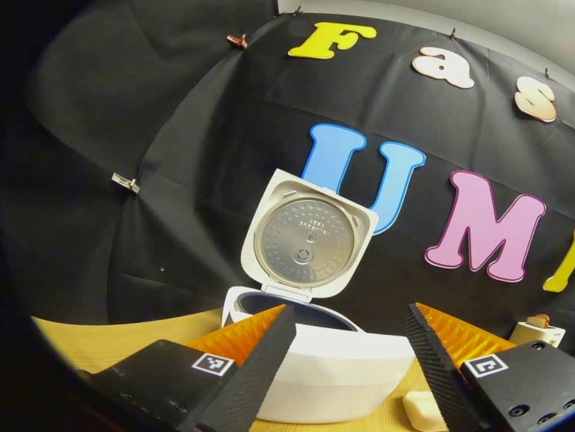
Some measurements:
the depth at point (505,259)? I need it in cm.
44.9 centimetres
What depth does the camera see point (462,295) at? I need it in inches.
20.1 inches
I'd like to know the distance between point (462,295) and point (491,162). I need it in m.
0.453 metres
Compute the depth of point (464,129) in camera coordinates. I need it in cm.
52.1 centimetres
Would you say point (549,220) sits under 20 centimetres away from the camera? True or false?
false
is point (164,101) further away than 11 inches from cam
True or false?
true
